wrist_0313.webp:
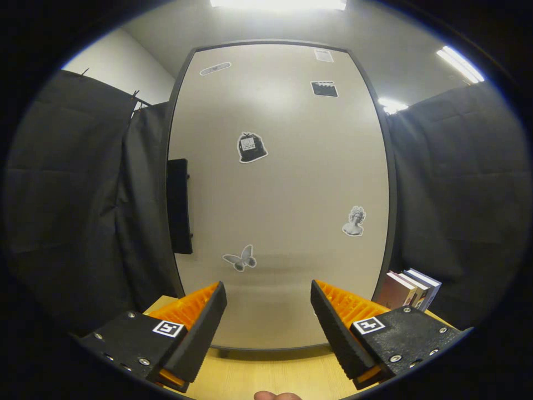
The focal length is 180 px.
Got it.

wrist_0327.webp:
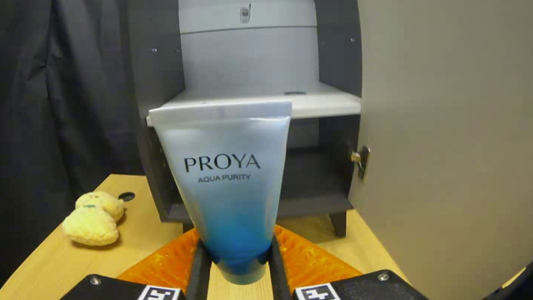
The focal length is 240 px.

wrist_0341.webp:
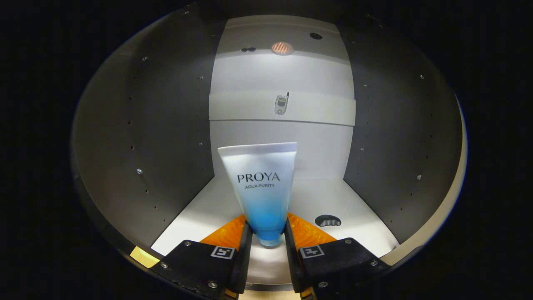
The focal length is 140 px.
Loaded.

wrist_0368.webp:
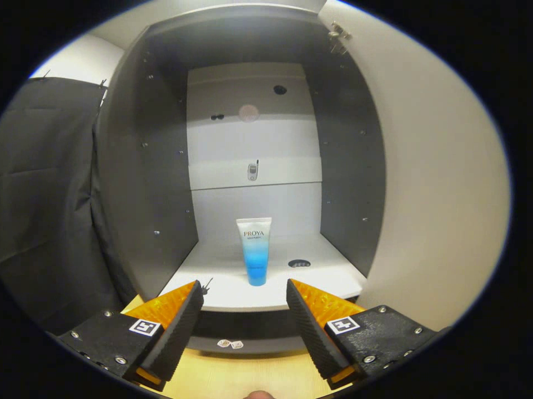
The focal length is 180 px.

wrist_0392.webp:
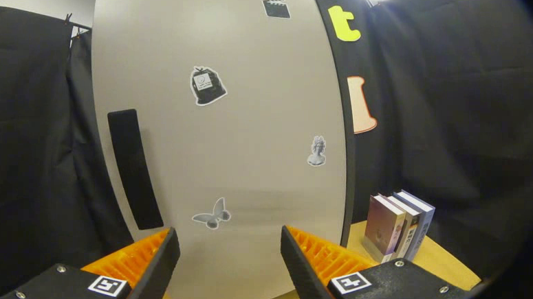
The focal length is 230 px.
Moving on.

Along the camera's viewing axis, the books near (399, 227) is 18.4 inches out.
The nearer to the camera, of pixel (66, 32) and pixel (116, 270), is pixel (116, 270).
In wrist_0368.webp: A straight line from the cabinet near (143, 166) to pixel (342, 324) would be 12.2 inches long.
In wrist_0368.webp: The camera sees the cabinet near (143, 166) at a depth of 9.0 inches.
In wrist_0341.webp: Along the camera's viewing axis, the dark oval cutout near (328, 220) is 7.3 inches out.
